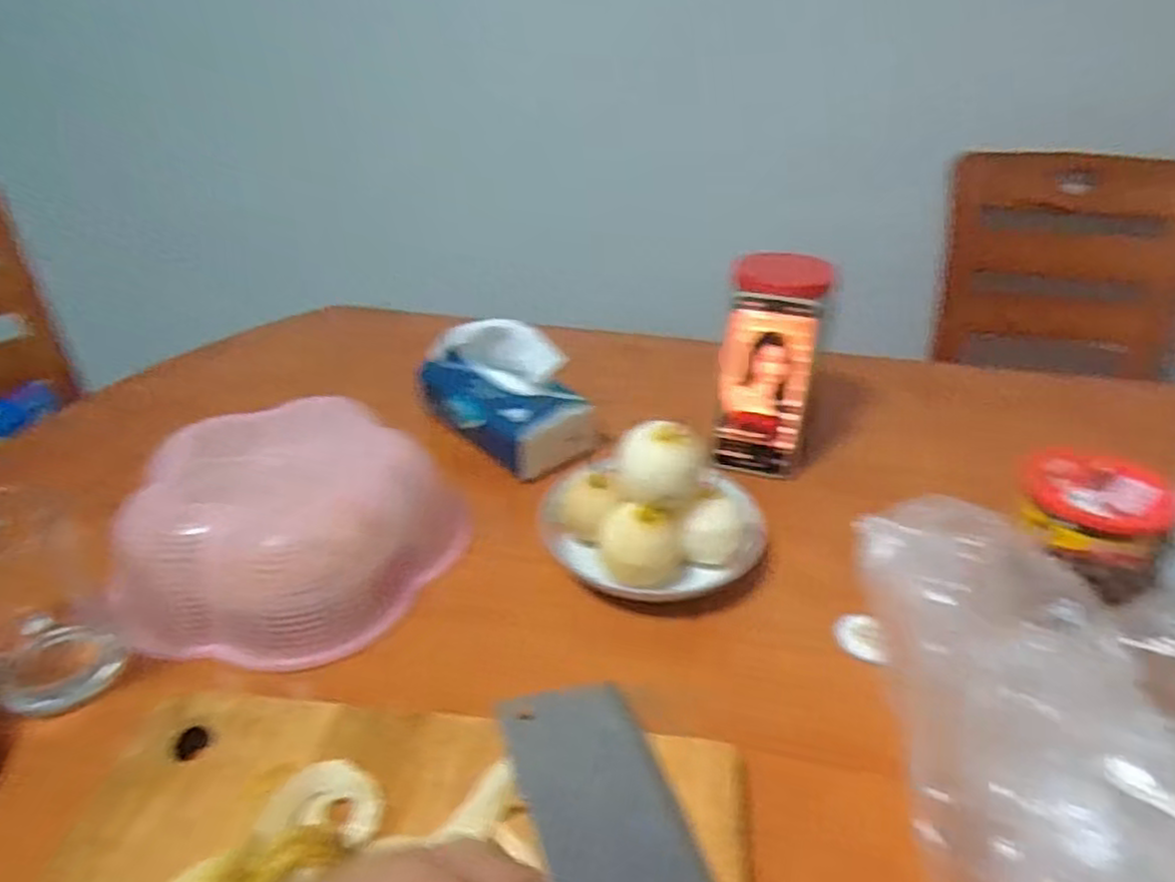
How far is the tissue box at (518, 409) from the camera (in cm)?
75.8
